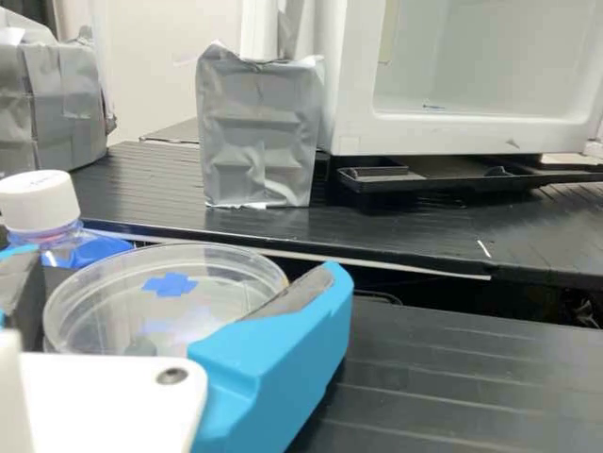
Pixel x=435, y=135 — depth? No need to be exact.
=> It's about 15 in away.
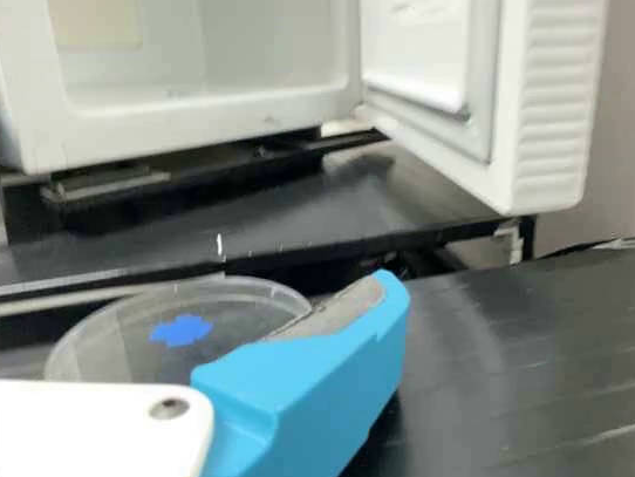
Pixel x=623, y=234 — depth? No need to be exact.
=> It's about 14 in away.
